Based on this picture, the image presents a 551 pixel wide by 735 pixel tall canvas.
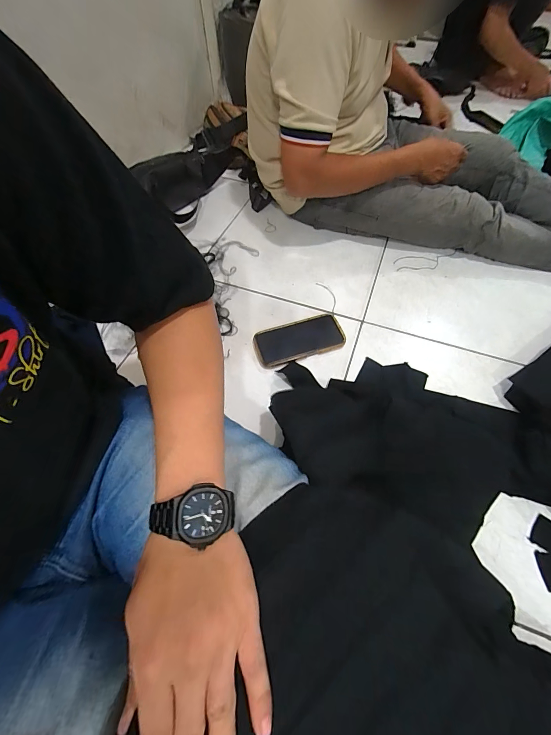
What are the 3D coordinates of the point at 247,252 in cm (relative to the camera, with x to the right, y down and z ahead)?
(-6.1, -28.5, 74.7)

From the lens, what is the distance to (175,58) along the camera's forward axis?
87.8 cm

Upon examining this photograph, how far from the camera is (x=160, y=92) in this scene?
0.92 meters

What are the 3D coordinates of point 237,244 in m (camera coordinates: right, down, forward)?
(-0.088, -0.308, 0.757)

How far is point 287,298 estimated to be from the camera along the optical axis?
67.1 cm

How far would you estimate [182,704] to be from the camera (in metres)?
0.22

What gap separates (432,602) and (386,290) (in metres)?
0.54

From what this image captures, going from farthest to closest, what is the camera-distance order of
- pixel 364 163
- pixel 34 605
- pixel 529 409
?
pixel 364 163 > pixel 529 409 > pixel 34 605

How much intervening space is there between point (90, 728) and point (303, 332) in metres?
0.52

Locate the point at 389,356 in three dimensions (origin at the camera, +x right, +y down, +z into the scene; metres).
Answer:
(0.217, -0.029, 0.585)

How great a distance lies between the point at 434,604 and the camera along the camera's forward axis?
0.29 m

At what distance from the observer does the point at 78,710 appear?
278 millimetres

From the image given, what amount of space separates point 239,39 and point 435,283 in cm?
95.8

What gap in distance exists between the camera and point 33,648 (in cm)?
29.4

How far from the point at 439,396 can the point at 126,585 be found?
1.623 feet

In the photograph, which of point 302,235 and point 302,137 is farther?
point 302,235

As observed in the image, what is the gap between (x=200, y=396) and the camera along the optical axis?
29.2 cm

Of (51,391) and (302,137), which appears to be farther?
(302,137)

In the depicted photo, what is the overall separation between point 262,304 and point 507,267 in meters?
0.56

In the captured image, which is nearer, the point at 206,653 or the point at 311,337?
the point at 206,653

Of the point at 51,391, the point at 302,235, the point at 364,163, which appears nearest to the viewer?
the point at 51,391

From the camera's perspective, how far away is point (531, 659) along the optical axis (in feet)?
1.05

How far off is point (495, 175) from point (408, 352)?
1.514ft
